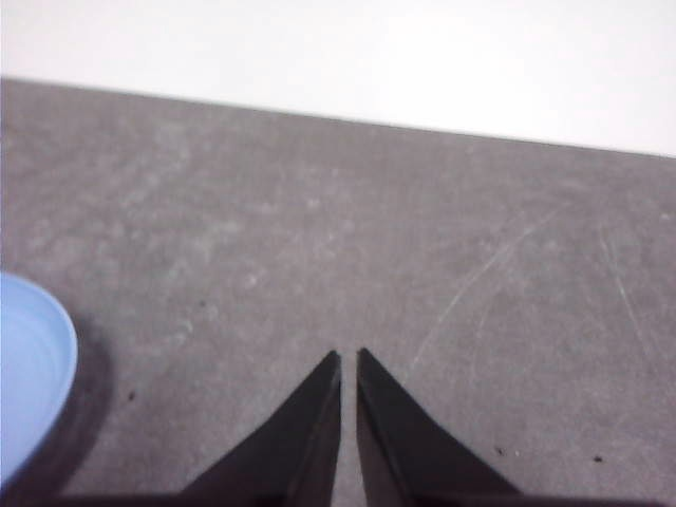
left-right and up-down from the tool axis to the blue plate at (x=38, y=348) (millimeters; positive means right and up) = -173, -75
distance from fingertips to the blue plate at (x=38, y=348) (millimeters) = 227
